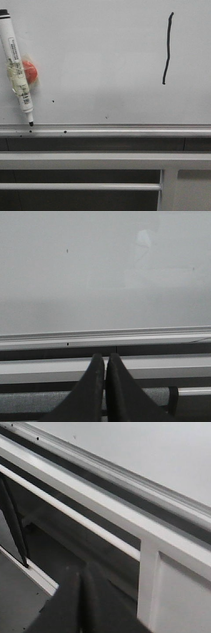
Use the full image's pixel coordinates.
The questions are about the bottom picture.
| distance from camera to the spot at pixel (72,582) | 98 mm. |
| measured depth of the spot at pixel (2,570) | 1240 mm. |
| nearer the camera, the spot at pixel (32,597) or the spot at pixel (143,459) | The spot at pixel (143,459). |
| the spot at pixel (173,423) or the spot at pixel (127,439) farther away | The spot at pixel (127,439). |
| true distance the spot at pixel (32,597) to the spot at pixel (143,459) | 1018 mm. |
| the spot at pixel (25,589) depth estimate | 1182 mm. |
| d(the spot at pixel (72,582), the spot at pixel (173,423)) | 148 mm. |
